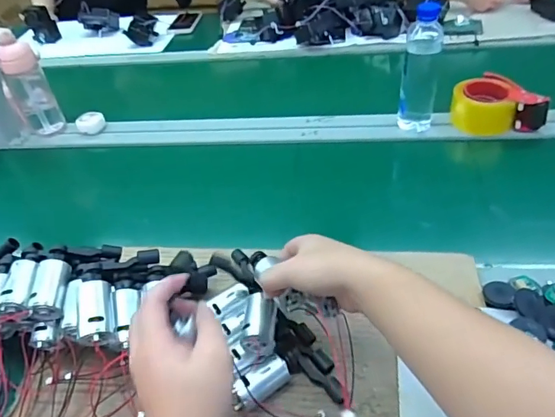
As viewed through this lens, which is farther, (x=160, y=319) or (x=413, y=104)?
(x=413, y=104)

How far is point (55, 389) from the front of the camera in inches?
19.71

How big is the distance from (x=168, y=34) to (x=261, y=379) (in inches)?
44.83

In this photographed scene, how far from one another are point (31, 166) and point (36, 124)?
0.315 ft

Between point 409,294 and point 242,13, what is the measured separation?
1.216 m

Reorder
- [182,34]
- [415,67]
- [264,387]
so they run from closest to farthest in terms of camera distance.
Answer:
1. [264,387]
2. [415,67]
3. [182,34]

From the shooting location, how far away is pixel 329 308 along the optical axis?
46.1cm

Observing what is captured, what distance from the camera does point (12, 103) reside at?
907 mm

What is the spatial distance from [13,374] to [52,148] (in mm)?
593

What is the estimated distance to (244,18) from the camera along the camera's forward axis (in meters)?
1.357

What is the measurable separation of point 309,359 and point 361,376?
59 mm

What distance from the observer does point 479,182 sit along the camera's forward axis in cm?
92.3

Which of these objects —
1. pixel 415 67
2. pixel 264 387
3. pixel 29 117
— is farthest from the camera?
pixel 29 117

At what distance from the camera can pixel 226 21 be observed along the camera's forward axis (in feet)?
4.473

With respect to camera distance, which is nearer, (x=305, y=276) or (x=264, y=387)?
(x=305, y=276)

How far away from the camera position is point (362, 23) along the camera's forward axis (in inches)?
46.28

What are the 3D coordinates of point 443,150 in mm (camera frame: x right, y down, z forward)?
(333, -116, 905)

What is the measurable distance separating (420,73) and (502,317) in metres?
0.424

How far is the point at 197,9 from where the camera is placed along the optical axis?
1.478 metres

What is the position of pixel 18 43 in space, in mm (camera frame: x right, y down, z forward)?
(-478, -304, 833)

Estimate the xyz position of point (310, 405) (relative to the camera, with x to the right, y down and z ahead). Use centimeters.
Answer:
(3.5, 21.0, 48.1)

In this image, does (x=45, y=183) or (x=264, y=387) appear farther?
(x=45, y=183)

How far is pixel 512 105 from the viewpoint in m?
0.782
